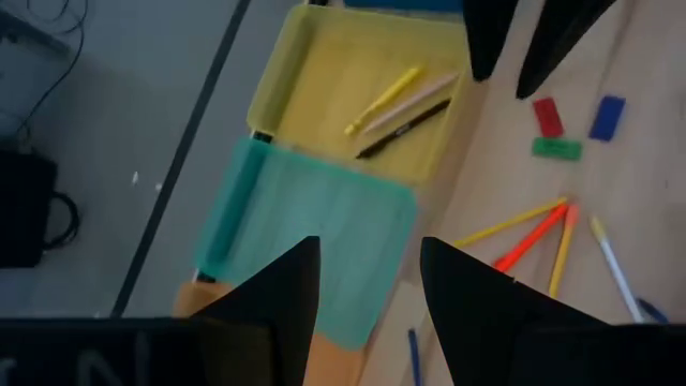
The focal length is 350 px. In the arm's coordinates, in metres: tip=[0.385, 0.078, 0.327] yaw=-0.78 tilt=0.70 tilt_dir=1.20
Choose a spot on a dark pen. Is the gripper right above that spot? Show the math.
Dark pen: at (404, 129)
Spot straight below the gripper: (444, 285)
Error right in the image ≈ -0.033 m
Error up in the image ≈ 0.197 m
Image right, in the arm's axes = (cos(yaw), sin(yaw)) = (cos(-0.78), sin(-0.78)) = (0.711, -0.703)
Image up, in the arm's axes = (-sin(yaw), cos(yaw)) = (0.703, 0.711)
Move = error right · image right + error up · image up = -0.033 · (0.711, -0.703) + 0.197 · (0.703, 0.711) = (0.115, 0.163) m
Target = tip + move = (0.385, 0.078) + (0.115, 0.163) = (0.500, 0.241) m
Length of the move = √(0.115² + 0.163²) = 0.199 m
Lined up (within 0.02 m)? 0.199 ≥ 0.02, so no
